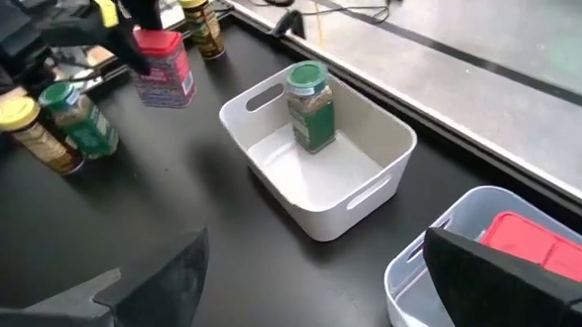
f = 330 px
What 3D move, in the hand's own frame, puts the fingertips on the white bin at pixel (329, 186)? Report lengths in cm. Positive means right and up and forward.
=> [+3.7, -8.4, +27.2]
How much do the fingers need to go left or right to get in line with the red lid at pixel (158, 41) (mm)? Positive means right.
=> -163
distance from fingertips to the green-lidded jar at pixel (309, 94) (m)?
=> 0.268
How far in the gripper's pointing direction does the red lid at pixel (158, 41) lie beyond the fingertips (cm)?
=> 31.7
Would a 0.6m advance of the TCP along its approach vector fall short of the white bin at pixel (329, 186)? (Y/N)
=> N
